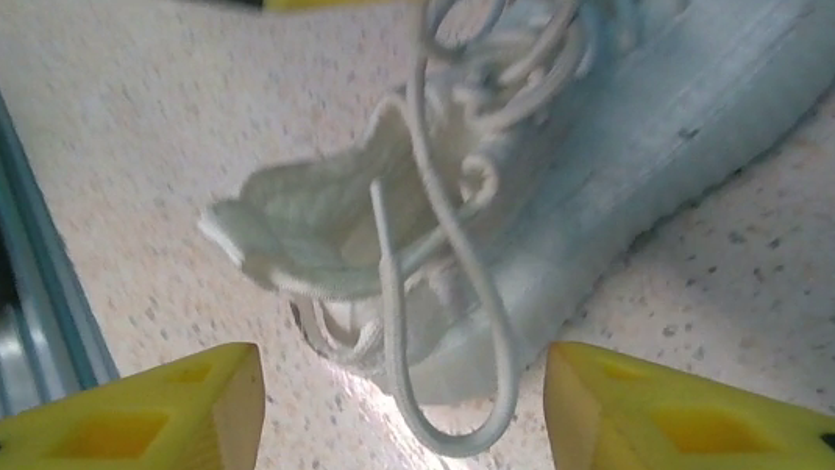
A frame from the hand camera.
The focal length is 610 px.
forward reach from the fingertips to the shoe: 106 mm
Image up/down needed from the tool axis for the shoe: up
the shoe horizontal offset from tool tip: 81 mm to the right
